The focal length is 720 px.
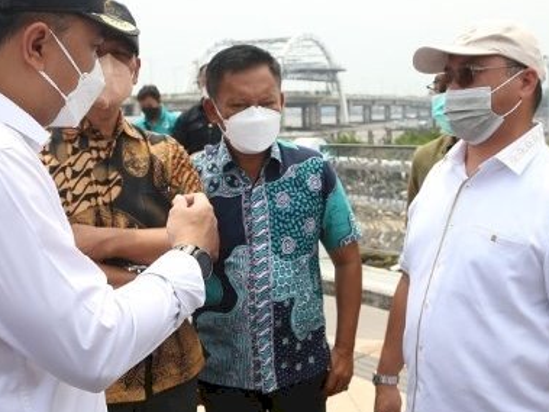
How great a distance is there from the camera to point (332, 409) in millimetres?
4001

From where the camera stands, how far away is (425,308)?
179 cm

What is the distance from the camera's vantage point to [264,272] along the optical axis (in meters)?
2.21

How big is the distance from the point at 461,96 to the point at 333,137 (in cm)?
2758

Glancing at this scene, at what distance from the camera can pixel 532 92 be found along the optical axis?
1796 millimetres

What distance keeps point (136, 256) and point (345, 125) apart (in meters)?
64.4

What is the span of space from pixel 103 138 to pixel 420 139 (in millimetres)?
17550

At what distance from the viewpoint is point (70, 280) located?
1180 mm

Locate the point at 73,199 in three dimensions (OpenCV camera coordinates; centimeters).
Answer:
(-54, -2, 203)

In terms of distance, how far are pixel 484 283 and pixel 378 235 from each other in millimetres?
5558

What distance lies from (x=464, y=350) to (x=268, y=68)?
111 cm

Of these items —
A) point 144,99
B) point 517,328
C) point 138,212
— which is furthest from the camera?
point 144,99

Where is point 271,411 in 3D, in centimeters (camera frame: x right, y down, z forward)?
(-1, 66, 233)

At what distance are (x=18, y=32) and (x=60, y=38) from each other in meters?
0.07

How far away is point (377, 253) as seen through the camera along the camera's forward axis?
298 inches

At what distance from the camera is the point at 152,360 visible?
206cm

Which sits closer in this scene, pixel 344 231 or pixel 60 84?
pixel 60 84

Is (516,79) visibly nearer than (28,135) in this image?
No

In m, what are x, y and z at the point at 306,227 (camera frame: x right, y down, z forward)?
(0.10, 0.07, 2.29)

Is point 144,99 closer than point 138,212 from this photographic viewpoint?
No

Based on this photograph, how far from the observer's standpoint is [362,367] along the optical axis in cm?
466

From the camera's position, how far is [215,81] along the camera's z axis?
234 centimetres

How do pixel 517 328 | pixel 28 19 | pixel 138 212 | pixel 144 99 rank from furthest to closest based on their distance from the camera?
pixel 144 99
pixel 138 212
pixel 517 328
pixel 28 19
